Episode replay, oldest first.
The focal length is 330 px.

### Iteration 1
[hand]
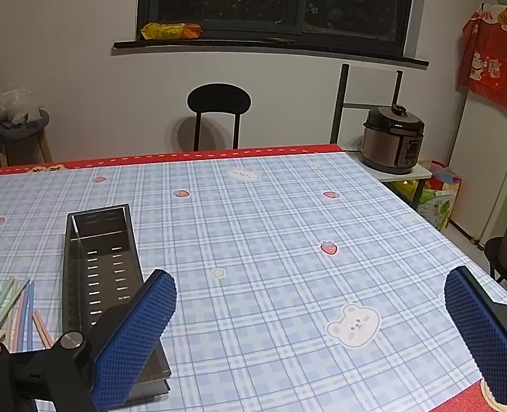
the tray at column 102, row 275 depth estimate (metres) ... 0.39
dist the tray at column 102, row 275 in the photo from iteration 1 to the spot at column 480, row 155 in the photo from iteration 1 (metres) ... 1.84
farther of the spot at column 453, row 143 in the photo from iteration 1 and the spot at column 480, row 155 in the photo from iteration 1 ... spot at column 453, row 143 in the photo from iteration 1

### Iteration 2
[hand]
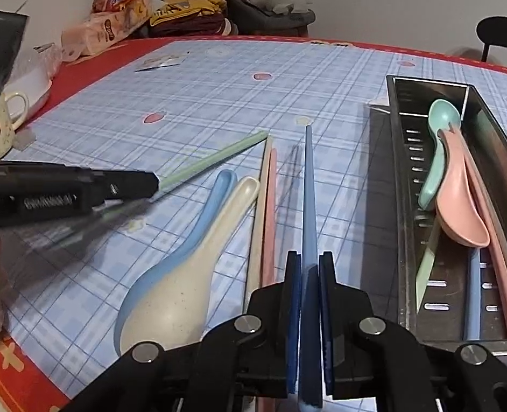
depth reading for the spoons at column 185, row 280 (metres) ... 0.17
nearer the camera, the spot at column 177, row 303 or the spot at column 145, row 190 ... spot at column 177, row 303
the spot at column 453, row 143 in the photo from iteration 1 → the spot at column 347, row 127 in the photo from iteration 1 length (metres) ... 0.85
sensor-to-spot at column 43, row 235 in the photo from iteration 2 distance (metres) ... 0.24
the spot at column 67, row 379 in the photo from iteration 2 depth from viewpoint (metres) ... 0.15
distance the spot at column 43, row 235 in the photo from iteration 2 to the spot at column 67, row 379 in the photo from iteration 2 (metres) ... 0.13
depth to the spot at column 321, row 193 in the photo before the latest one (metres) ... 0.60
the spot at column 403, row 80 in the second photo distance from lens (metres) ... 0.29
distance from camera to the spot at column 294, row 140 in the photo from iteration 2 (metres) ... 0.30
